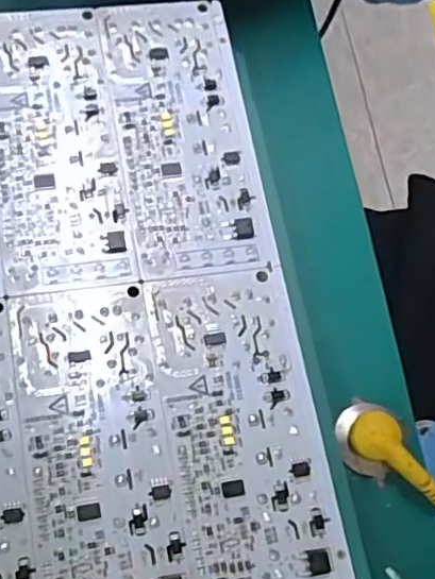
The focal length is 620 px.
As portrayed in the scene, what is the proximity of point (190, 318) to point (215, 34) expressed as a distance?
0.355 feet

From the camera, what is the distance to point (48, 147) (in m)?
0.204

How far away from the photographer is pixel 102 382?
180 millimetres

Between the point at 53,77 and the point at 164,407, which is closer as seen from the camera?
the point at 164,407

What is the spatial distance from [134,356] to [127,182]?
0.059m

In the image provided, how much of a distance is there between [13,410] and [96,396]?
0.025 m

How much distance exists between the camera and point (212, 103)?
223mm

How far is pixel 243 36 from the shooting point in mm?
272

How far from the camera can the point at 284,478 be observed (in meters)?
0.180

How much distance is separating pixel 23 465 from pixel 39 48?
14.2cm

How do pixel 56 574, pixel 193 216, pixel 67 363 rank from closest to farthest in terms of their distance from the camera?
pixel 56 574 → pixel 67 363 → pixel 193 216

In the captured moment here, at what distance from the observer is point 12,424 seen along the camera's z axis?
0.170 meters

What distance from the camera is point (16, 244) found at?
7.47 inches

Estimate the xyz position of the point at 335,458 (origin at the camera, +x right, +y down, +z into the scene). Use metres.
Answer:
(0.039, 0.059, 0.212)

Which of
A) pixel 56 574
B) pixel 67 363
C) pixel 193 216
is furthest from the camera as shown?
pixel 193 216

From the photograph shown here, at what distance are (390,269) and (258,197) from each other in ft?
0.851

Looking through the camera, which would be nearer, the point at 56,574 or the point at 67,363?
the point at 56,574

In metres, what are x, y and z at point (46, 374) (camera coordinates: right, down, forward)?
(-0.052, 0.026, 0.177)

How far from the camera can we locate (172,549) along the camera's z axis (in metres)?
0.166

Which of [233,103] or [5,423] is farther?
[233,103]

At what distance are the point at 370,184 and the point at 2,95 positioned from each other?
0.989m

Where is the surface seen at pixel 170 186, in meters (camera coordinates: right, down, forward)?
(-0.017, -0.033, 0.208)

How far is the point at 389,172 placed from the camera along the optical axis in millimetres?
1152
